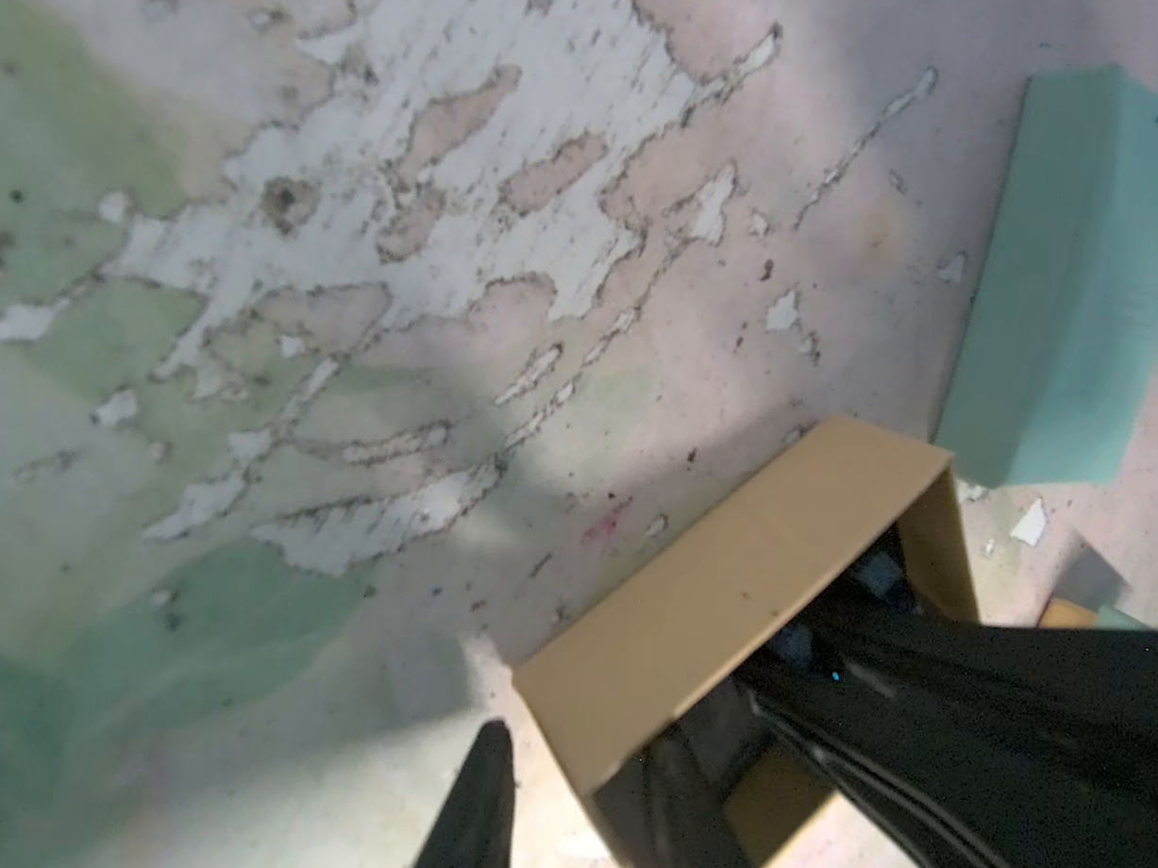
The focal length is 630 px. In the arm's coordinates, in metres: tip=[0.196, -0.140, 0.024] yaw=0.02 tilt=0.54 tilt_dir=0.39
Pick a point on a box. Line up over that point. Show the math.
Box: at (694, 612)
Where the gripper would land: (576, 728)
Gap right in the picture ~ 0.019 m
Gap up in the picture ~ 0.014 m
Picture right, in the arm's axes = (cos(yaw), sin(yaw)) = (cos(0.02), sin(0.02)) = (1.000, 0.020)
Picture up, in the arm's axes = (-sin(yaw), cos(yaw)) = (-0.020, 1.000)
Move = gap right * picture right + gap up * picture up = 0.019 * (1.000, 0.020) + 0.014 * (-0.020, 1.000) = (0.019, 0.014) m
Goal = tip + move = (0.196, -0.140) + (0.019, 0.014) = (0.215, -0.126) m
Distance to move = sqrt(0.019**2 + 0.014**2) = 0.024 m
Lined up to begin with (within 0.02 m)? 0.024 >= 0.02, so no
